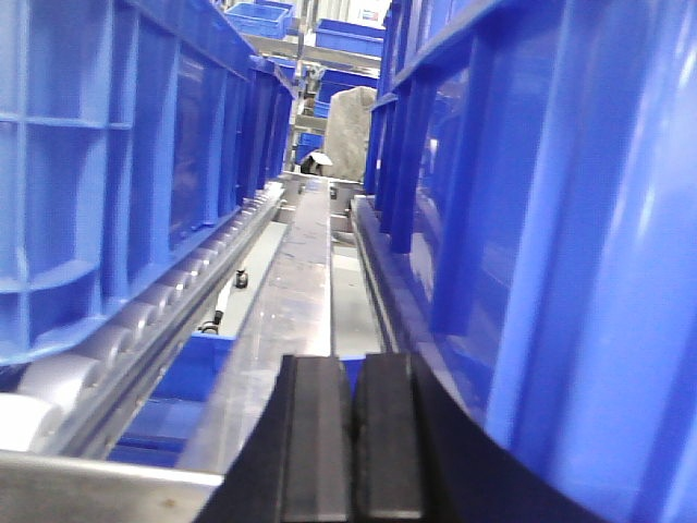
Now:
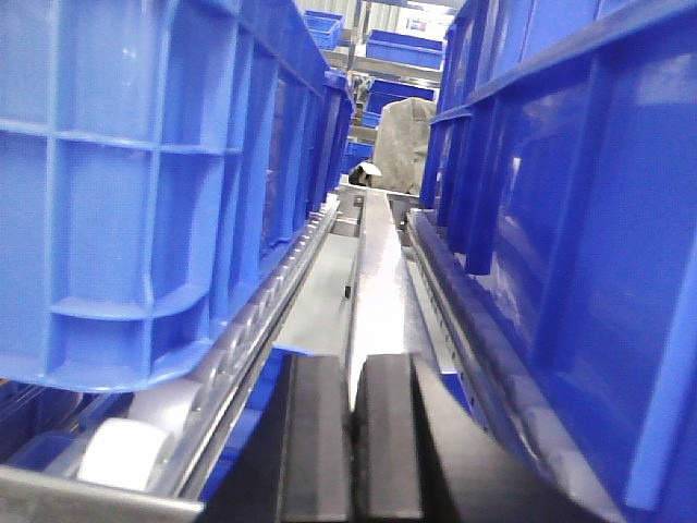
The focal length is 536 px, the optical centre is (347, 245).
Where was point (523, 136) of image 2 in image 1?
[439, 117]
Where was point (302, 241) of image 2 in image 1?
[233, 226]
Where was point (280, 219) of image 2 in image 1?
[203, 203]
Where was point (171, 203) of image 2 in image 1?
[46, 176]
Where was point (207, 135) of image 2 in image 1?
[87, 109]
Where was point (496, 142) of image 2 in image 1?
[414, 123]
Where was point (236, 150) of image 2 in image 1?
[125, 126]
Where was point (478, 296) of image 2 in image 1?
[402, 274]
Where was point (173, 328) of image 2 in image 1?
[63, 304]
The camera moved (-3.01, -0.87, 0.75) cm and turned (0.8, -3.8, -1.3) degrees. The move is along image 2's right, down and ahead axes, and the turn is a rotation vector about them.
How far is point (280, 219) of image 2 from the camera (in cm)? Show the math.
Same point in image 1: (203, 203)
Lens distortion: small
Corrected for the turn = (203, 203) rotated by (-0.8, 3.8, 1.3) degrees = (242, 208)
Disparity in x = 242 - 280 = -38 px
Pixels from centre = 242 - 347 = -105 px
Depth = (focal length * move right - pixels from centre * move ahead) / disparity = (536 * (-3.01) - (-105) * 0.75) / (-38) = (-1613.36 - (-78.75)) / (-38) = -1534.61 / (-38) = 40.4 cm
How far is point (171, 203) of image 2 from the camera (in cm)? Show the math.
Same point in image 1: (46, 176)
Lens distortion: small
Corrected for the turn = (46, 176) rotated by (-0.8, 3.8, 1.3) degrees = (93, 180)
Disparity in x = 93 - 171 = -78 px
Pixels from centre = 93 - 347 = -254 px
Depth = (focal length * move right - pixels from centre * move ahead) / disparity = (536 * (-3.01) - (-254) * 0.75) / (-78) = (-1613.36 - (-190.5)) / (-78) = -1422.86 / (-78) = 18.2 cm
